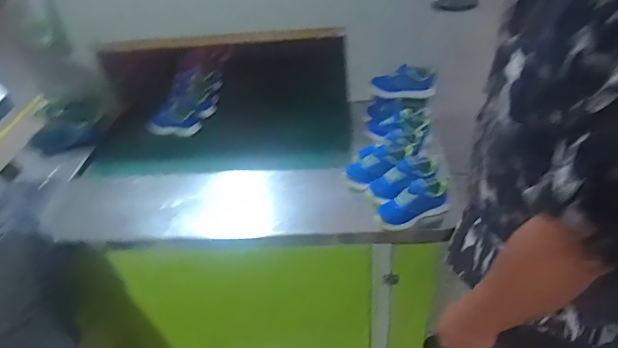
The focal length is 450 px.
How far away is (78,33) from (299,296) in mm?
1065

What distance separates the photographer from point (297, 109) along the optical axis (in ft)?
4.872

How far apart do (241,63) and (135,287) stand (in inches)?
29.48

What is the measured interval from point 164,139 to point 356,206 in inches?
26.49

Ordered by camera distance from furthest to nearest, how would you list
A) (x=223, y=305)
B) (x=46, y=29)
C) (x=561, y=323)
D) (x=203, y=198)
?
(x=46, y=29) > (x=223, y=305) > (x=203, y=198) > (x=561, y=323)

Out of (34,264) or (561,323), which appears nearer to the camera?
(561,323)

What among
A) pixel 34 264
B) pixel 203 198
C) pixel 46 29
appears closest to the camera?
pixel 34 264

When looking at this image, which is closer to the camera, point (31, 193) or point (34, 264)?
point (34, 264)

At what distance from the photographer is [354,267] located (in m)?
1.200

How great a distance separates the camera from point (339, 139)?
1.462m

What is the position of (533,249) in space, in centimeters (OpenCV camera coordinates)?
(25.8, 8.6, 51.6)

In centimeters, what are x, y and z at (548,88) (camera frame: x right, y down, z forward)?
(24.1, -8.6, 45.3)

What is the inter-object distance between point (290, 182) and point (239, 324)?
472 millimetres

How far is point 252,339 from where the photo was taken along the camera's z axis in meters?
1.334

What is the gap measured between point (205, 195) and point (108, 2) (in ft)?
2.374

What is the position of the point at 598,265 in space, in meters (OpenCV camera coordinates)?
(0.298, 0.094, 0.462)

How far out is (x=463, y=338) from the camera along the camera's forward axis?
662mm

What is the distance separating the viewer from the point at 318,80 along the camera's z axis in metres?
1.412

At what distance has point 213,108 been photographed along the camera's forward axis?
5.013 feet

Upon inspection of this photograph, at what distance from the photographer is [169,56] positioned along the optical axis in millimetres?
1474

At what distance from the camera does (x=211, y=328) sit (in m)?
1.301

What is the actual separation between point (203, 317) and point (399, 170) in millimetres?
704

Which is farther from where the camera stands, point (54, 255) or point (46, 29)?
point (46, 29)
